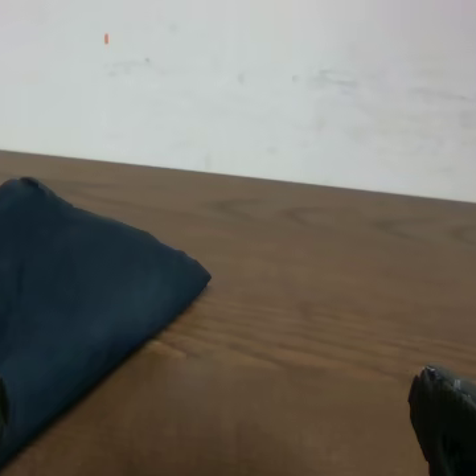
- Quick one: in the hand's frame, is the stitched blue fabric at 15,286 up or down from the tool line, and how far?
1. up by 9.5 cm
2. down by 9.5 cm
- 2
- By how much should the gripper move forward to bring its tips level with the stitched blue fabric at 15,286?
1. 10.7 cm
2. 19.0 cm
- 2
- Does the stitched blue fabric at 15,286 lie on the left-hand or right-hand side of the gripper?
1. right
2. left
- 2
